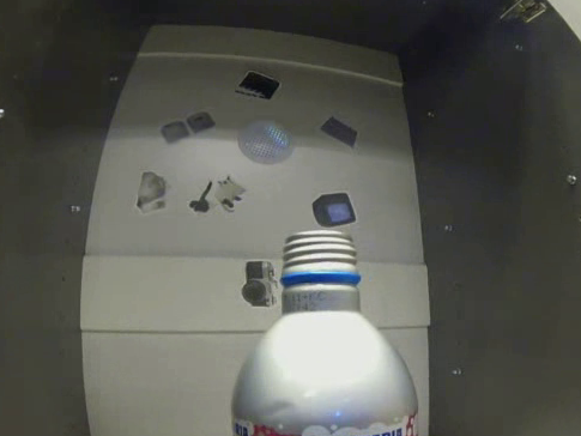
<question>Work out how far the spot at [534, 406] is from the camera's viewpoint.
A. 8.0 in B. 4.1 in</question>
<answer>A. 8.0 in</answer>
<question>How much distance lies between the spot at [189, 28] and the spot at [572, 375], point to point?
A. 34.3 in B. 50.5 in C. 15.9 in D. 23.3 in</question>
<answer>D. 23.3 in</answer>
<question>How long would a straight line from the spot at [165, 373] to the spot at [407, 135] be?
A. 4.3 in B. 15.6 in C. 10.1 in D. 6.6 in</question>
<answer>B. 15.6 in</answer>
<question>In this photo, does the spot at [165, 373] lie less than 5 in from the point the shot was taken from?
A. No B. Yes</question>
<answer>A. No</answer>
